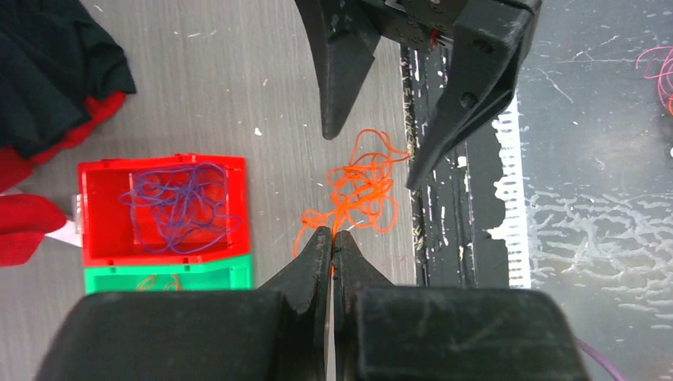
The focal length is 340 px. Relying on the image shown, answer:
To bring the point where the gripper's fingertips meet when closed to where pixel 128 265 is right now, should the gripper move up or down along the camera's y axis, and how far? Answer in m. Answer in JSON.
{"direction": "down", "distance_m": 0.065}

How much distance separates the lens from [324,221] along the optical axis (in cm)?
44.9

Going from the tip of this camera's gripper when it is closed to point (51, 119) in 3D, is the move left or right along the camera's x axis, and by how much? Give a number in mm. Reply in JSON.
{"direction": "left", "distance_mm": 235}

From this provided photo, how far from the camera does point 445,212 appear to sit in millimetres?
437

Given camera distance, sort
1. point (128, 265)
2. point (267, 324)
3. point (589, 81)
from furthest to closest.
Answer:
point (589, 81) → point (128, 265) → point (267, 324)

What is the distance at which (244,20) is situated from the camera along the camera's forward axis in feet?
1.45

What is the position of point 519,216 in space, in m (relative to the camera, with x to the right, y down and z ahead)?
(0.231, 0.030, 0.429)

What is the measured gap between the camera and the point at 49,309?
1.570 feet

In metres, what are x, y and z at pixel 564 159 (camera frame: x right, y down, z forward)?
(0.284, -0.042, 0.422)

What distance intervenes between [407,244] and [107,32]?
19.21 inches

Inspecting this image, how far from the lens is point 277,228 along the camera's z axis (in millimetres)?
453

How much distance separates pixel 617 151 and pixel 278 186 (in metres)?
0.42

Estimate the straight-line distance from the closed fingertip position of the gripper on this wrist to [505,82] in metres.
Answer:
0.12

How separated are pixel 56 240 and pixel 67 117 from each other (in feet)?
0.89

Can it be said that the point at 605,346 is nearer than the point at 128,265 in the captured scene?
No

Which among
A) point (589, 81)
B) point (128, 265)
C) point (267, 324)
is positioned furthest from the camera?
point (589, 81)

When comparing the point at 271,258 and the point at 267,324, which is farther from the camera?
the point at 271,258

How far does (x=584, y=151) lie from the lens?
420 millimetres

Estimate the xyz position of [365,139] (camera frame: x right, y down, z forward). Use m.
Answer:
(0.038, -0.068, 0.441)

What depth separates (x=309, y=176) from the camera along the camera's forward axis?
0.45 meters

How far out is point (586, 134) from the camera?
41.9cm

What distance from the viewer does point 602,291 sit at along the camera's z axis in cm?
42.6

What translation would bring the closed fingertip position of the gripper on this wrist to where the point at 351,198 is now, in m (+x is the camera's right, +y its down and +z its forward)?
(0.022, -0.010, 0.296)

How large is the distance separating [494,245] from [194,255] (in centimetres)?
36.2

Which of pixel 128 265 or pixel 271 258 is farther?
pixel 271 258

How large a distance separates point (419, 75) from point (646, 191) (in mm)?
313

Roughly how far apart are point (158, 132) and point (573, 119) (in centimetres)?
53.2
